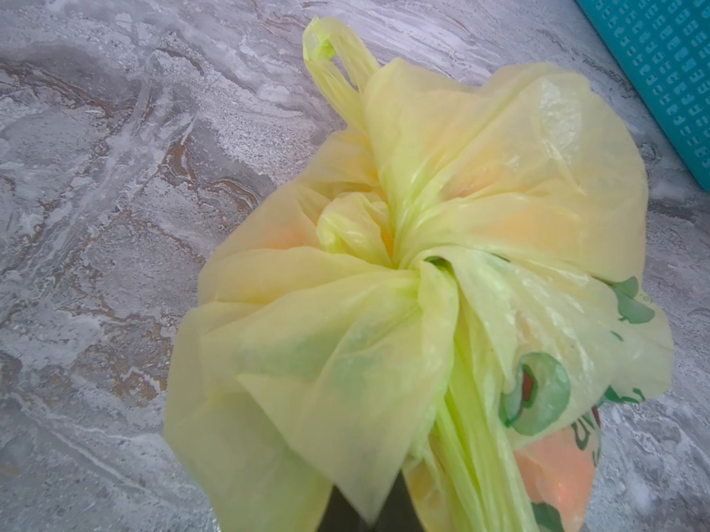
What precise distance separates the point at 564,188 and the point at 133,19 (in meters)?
0.318

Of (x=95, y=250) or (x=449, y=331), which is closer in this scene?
(x=449, y=331)

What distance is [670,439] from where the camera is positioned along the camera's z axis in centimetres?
20.7

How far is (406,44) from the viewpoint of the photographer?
0.259m

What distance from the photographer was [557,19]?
0.938ft

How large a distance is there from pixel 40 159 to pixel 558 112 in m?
0.304

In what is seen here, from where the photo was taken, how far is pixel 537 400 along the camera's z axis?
92mm

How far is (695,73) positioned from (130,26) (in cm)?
44.9

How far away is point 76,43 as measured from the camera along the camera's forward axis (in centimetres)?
22.8

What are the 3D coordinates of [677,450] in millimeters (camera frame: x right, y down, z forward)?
(235, 126, 206)

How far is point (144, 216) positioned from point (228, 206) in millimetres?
53

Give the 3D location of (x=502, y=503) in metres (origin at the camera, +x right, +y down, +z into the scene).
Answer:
(0.044, 0.066, 0.087)

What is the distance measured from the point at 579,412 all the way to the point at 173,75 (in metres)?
0.307

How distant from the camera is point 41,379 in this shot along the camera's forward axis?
0.592ft

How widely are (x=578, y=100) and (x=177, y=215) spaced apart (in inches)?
9.20

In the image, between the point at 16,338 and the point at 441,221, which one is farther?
the point at 16,338

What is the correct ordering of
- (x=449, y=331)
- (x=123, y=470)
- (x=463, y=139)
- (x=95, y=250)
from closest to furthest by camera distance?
(x=449, y=331)
(x=463, y=139)
(x=123, y=470)
(x=95, y=250)

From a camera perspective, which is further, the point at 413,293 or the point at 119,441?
the point at 119,441

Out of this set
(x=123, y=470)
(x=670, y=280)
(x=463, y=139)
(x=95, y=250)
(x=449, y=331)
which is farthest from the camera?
(x=670, y=280)

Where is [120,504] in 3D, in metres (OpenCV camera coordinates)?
(-0.126, 0.121, 0.171)

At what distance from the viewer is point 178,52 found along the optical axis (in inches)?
9.22

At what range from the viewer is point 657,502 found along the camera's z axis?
0.646 feet

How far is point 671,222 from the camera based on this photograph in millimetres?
247
